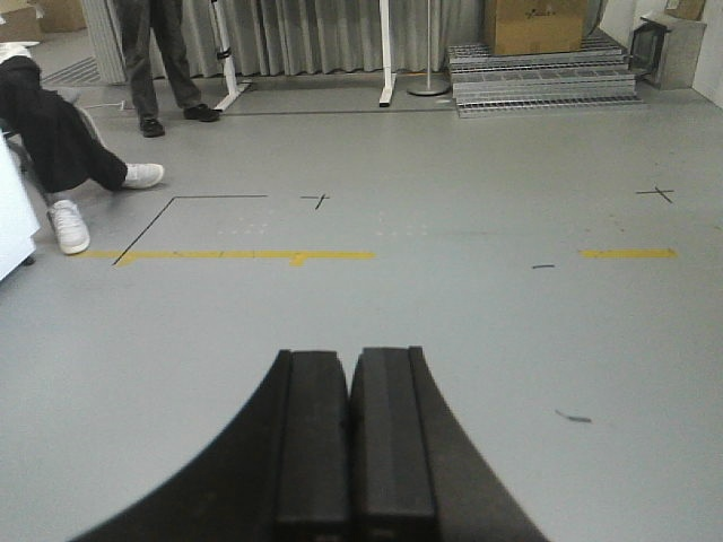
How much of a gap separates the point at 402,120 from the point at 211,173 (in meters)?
1.090

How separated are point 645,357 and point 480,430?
1.548 ft

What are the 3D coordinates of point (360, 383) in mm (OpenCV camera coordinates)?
(3, 36, 147)

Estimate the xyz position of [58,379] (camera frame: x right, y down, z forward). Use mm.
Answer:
(-741, 342, 1437)

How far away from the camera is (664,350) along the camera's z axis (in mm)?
1359

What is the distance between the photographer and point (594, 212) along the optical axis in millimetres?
1982

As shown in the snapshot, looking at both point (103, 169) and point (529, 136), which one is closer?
point (103, 169)

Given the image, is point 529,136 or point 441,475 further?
point 529,136

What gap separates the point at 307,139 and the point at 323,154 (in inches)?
9.52

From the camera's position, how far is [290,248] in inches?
75.50

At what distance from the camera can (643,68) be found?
129.06 inches

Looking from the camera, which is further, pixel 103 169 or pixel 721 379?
pixel 103 169

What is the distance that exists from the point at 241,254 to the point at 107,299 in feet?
1.436

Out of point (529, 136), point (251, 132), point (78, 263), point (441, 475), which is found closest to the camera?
point (441, 475)

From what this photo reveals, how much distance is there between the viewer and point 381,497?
0.314 ft

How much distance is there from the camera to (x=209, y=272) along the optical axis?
1831mm

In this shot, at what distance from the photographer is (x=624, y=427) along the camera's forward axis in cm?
117.4

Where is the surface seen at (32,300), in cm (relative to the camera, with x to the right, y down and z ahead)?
(-99.6, 17.2, 177.1)

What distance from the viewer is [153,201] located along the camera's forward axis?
235.2cm

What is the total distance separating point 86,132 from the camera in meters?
2.154

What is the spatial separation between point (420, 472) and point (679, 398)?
1366 millimetres

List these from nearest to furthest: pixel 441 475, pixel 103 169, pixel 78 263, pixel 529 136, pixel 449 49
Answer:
pixel 441 475
pixel 78 263
pixel 103 169
pixel 529 136
pixel 449 49

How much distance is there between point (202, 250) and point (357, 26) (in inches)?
94.67
